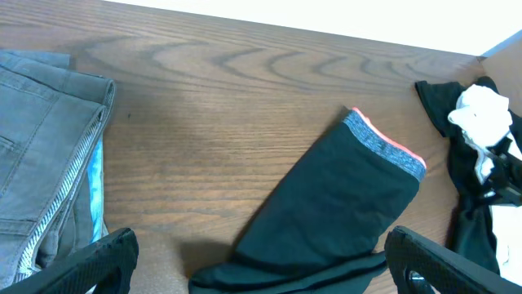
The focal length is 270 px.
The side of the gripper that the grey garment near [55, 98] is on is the left.
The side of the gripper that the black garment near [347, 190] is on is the right.
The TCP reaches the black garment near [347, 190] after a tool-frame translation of 13.9 cm to the right, 18.5 cm down and 29.2 cm forward.
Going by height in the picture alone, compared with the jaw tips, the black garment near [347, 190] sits higher.
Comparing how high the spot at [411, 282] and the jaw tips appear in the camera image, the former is lower.
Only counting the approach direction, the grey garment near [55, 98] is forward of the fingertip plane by 17.6 cm.
